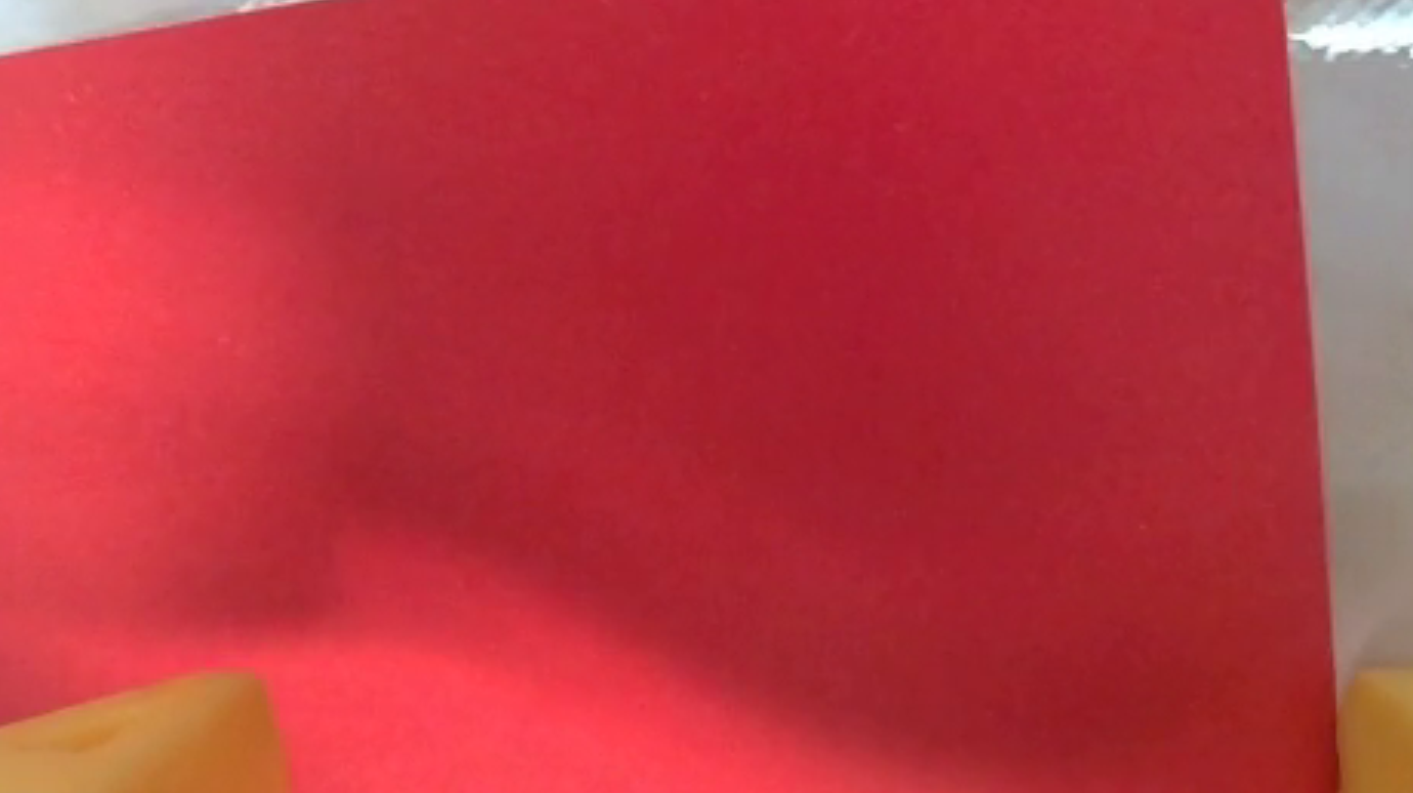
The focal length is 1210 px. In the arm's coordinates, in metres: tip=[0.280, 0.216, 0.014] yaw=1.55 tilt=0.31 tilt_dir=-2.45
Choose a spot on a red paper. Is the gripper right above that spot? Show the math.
Red paper: pixel (711, 385)
Going straight down, the gripper lands at: (813, 706)
Gap right in the picture: about -0.009 m
Gap up in the picture: about 0.026 m
Picture right, in the arm's axes = (cos(yaw), sin(yaw)) = (cos(1.55), sin(1.55)) = (0.021, 1.000)
Picture up, in the arm's axes = (-sin(yaw), cos(yaw)) = (-1.000, 0.021)
Move = gap right * picture right + gap up * picture up = -0.009 * (0.021, 1.000) + 0.026 * (-1.000, 0.021) = (-0.026, -0.008) m
Goal = tip + move = (0.280, 0.216) + (-0.026, -0.008) = (0.254, 0.208) m
Length of the move = sqrt((-0.026)^2 + (-0.008)^2) = 0.027 m
Lined up (within 0.02 m)? 0.027 >= 0.02, so no
